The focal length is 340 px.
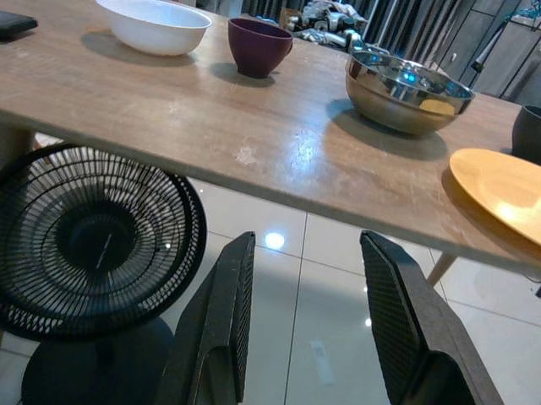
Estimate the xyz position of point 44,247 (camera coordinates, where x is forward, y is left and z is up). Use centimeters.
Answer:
(45.9, 30.9, -6.8)

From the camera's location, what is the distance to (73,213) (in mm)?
464

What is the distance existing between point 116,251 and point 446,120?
476 millimetres

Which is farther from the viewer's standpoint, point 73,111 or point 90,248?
point 90,248

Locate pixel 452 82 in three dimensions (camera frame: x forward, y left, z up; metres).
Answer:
(0.476, -0.252, 0.162)

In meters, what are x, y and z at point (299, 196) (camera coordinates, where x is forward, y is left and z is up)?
(0.286, -0.023, 0.001)

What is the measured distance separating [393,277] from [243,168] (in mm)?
226

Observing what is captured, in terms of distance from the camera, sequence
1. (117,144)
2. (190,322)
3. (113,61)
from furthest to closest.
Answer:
(113,61), (117,144), (190,322)

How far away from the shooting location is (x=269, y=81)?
0.491m

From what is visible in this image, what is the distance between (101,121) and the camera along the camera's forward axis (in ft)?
0.960

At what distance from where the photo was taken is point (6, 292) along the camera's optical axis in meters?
0.444

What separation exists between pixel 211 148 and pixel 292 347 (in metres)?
0.773

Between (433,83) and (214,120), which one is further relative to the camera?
(433,83)

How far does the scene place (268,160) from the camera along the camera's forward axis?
31.6 cm

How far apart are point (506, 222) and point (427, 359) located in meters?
0.278

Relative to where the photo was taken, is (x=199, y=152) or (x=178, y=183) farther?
(x=178, y=183)

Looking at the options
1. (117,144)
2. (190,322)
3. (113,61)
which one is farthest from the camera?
(113,61)

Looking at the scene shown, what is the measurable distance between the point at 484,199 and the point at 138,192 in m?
0.423

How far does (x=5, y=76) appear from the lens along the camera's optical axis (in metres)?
0.306

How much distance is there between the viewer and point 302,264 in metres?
1.186

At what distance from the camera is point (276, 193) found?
287 millimetres

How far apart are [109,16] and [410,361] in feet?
1.599

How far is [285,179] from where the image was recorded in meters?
0.299
